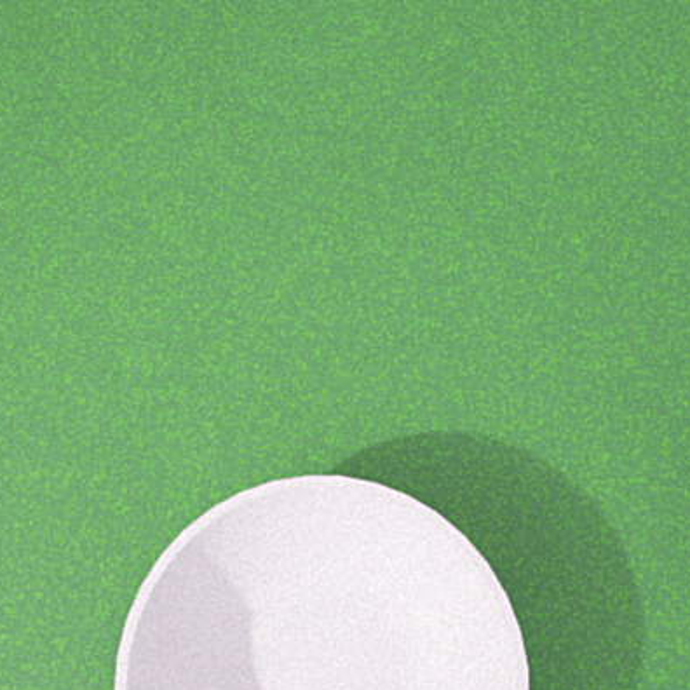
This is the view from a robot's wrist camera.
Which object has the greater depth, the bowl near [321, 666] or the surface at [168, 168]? the surface at [168, 168]
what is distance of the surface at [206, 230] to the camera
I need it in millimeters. 338 millimeters
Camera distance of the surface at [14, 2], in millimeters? 372 millimeters
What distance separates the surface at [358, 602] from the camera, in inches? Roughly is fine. 11 inches
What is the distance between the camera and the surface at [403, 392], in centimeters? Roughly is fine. 32 centimeters
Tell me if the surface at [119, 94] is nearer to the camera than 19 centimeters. no
